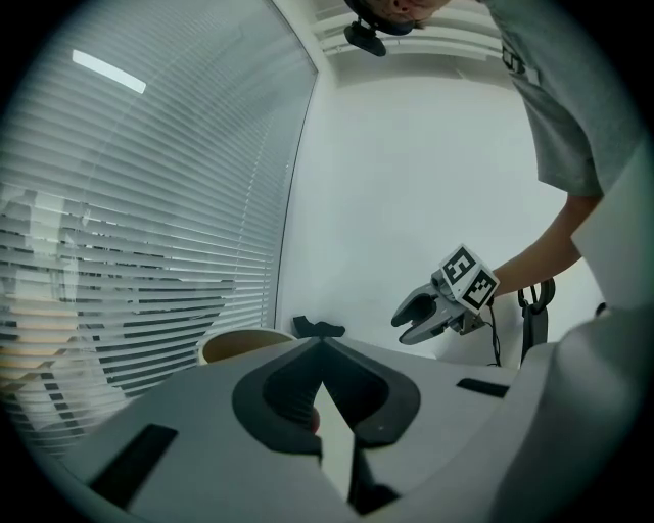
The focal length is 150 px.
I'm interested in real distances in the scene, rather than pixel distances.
(1) Measure the straight-line distance from the point at column 333, row 353 to the point at column 268, row 370. Reply in plain English.
Solution: The actual distance between the point at column 333, row 353 and the point at column 268, row 370 is close to 4.1 cm.
(2) Estimate the distance from the camera to the point at column 333, row 353. Reply in plain English.
Solution: Measured from the camera, the point at column 333, row 353 is 8.7 cm away.
(3) Need depth of the point at column 268, row 370 from the camera. Reply in plain English.
Solution: The estimated depth of the point at column 268, row 370 from the camera is 6.1 cm.
(4) Depth reading at the point at column 377, row 161? Reply in plain English.
Solution: The point at column 377, row 161 appears at a camera distance of 60.1 cm.
(5) From this vantage point, how far off is the point at column 403, row 269? Reply in plain English.
Solution: From the lens, the point at column 403, row 269 is about 58.4 cm away.
(6) Tell me the distance from the viewpoint to the point at column 437, row 234. Reply in plain English.
Solution: Seen from the camera, the point at column 437, row 234 lies at a depth of 54.2 cm.
